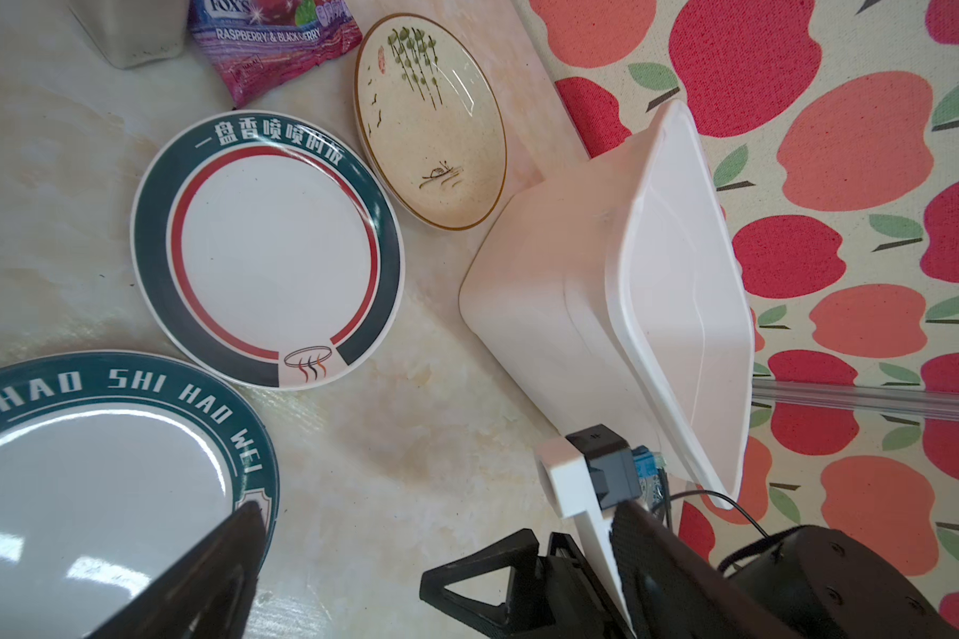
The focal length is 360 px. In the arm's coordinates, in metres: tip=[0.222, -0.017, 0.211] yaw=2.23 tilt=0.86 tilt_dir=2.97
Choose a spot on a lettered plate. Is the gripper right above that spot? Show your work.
Lettered plate: at (268, 254)
Spot straight below the gripper: (260, 411)
Error right in the picture: about 0.005 m
Error up in the picture: about 0.100 m
Picture right, in the arm's axes = (cos(yaw), sin(yaw)) = (cos(2.23), sin(2.23)) = (-0.612, 0.790)
Picture up, in the arm's axes = (-sin(yaw), cos(yaw)) = (-0.790, -0.612)
Move = error right * picture right + error up * picture up = 0.005 * (-0.612, 0.790) + 0.100 * (-0.790, -0.612) = (-0.082, -0.057) m
Goal = tip + move = (0.222, -0.017) + (-0.082, -0.057) = (0.140, -0.074) m
Distance to move = sqrt((-0.082)^2 + (-0.057)^2) = 0.100 m
Lined up (within 0.02 m)? 0.100 >= 0.02, so no
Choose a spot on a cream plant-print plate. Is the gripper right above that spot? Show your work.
Cream plant-print plate: at (431, 127)
Spot straight below the gripper: (260, 411)
Error right in the picture: about 0.149 m
Error up in the picture: about 0.238 m
Picture right, in the arm's axes = (cos(yaw), sin(yaw)) = (cos(2.23), sin(2.23)) = (-0.612, 0.790)
Picture up, in the arm's axes = (-sin(yaw), cos(yaw)) = (-0.790, -0.612)
Move = error right * picture right + error up * picture up = 0.149 * (-0.612, 0.790) + 0.238 * (-0.790, -0.612) = (-0.279, -0.028) m
Goal = tip + move = (0.222, -0.017) + (-0.279, -0.028) = (-0.057, -0.045) m
Distance to move = sqrt((-0.279)^2 + (-0.028)^2) = 0.280 m
Lined up (within 0.02 m)? 0.280 >= 0.02, so no
